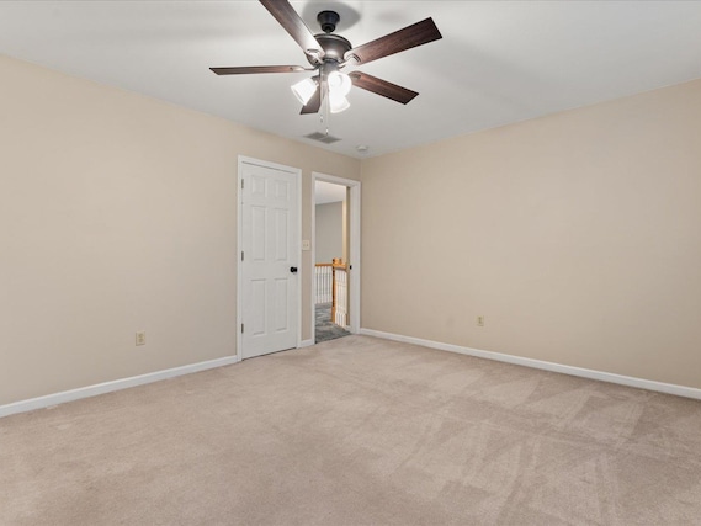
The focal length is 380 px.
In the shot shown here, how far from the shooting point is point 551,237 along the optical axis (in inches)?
147

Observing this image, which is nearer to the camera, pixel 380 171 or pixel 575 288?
pixel 575 288

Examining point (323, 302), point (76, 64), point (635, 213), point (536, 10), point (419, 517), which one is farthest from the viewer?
point (323, 302)

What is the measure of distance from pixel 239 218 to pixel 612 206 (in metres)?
3.55

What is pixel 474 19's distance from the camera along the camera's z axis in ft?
7.30

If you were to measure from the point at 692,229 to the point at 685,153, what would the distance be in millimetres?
614

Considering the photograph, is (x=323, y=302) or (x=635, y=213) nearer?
(x=635, y=213)

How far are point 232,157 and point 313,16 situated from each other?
2005 mm

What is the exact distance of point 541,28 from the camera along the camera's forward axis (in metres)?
2.33

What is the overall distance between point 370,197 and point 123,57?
3314 mm

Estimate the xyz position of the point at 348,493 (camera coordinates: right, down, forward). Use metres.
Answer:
(-0.01, 1.09, 1.78)

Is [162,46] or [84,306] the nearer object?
[162,46]

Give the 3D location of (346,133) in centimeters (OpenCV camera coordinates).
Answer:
(-4, -147, 426)

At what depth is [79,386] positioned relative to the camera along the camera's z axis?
290 cm

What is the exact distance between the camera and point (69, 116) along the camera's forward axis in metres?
2.87

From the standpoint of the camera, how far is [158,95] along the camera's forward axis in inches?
128

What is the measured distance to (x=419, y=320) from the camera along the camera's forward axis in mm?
4759

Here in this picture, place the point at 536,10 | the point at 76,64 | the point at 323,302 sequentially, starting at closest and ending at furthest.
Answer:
1. the point at 536,10
2. the point at 76,64
3. the point at 323,302

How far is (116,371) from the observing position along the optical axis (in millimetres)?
3104

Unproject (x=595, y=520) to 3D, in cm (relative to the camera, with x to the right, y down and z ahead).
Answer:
(105, 110, 163)

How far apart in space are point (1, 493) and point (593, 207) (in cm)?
452

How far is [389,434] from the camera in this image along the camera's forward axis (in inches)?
93.7

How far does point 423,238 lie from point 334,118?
183 cm
